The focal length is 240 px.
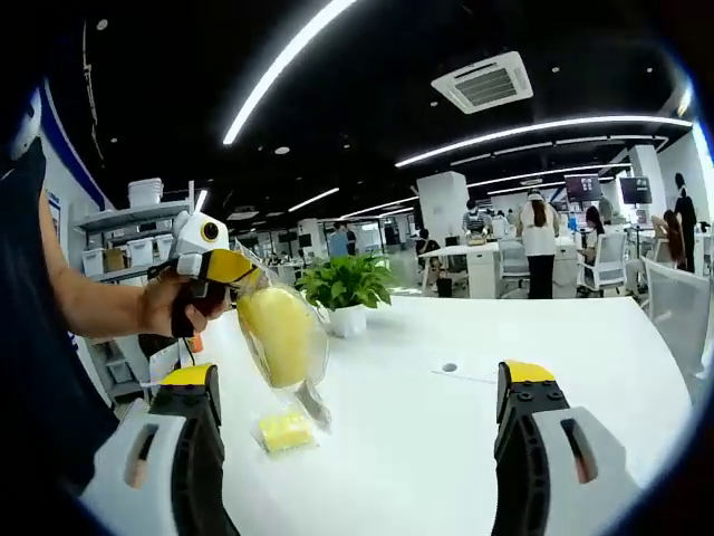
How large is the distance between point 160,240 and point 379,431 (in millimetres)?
2352

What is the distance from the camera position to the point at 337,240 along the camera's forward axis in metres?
5.139

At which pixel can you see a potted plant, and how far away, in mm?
(345, 293), 837 mm

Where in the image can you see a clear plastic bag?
(292, 355)

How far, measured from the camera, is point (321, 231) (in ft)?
18.002

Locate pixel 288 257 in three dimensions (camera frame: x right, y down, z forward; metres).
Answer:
(-1.745, -0.168, 5.676)

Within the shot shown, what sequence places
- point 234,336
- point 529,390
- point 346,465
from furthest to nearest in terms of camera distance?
point 234,336, point 346,465, point 529,390

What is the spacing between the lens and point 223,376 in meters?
0.633

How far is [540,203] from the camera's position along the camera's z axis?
1902 mm

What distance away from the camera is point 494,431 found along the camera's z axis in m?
0.288

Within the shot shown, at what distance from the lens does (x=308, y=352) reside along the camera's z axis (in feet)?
0.492

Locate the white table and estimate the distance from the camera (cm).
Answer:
(446, 447), 29.3 cm

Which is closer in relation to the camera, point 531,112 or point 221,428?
point 221,428

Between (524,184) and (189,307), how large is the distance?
695.8cm

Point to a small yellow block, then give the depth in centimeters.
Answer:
(286, 430), 34.9 centimeters

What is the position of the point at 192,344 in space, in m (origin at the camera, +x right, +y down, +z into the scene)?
(-0.762, 0.369, 0.836)

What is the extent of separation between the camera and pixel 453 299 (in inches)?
43.01

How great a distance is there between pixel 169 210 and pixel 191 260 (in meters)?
2.409

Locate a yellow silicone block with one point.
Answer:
(276, 321)

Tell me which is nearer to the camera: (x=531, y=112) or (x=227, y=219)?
(x=531, y=112)

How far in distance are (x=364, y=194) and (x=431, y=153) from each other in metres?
2.218

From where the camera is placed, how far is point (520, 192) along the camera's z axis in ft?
16.324
